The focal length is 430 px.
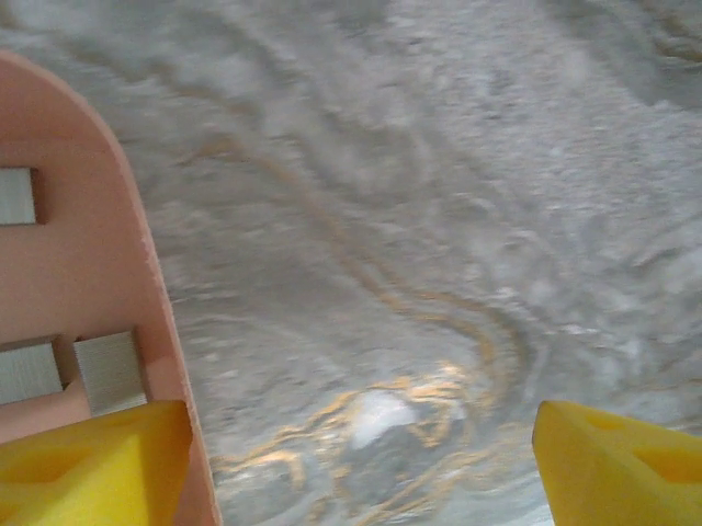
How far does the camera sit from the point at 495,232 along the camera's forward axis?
0.137m

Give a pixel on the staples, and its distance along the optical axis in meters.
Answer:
(109,370), 0.101 meters

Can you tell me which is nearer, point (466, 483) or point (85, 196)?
point (85, 196)

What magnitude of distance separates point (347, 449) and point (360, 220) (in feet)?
0.231

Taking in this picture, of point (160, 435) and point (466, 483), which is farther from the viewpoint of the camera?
point (466, 483)

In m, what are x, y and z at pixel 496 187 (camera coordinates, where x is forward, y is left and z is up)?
(0.134, -0.044, 0.024)

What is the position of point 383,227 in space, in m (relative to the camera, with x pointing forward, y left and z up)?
(0.125, -0.008, 0.011)

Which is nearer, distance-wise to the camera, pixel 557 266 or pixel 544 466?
pixel 544 466

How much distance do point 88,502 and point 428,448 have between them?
0.345 ft

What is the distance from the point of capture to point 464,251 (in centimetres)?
13.4

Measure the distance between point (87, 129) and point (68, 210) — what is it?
18mm

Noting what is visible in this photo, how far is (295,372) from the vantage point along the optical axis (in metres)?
0.123

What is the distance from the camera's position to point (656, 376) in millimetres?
170

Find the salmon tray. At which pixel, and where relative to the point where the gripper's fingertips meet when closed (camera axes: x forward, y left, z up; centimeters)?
(148,274), offset (0.5, 4.9, 3.3)

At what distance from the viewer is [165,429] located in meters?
0.082

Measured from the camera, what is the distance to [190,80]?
104 millimetres

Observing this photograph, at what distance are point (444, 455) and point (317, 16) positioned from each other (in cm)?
13.8

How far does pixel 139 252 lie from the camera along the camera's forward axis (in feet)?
0.315

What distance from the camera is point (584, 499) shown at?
7.3 centimetres
